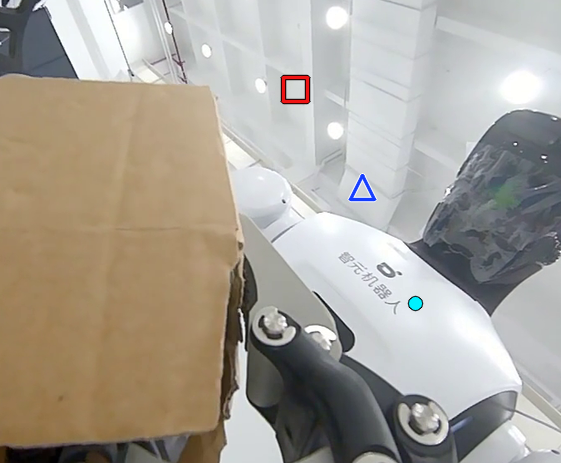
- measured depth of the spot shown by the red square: 5.87 m
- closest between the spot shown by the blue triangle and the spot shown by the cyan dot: the spot shown by the cyan dot
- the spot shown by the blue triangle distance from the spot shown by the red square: 1.77 m
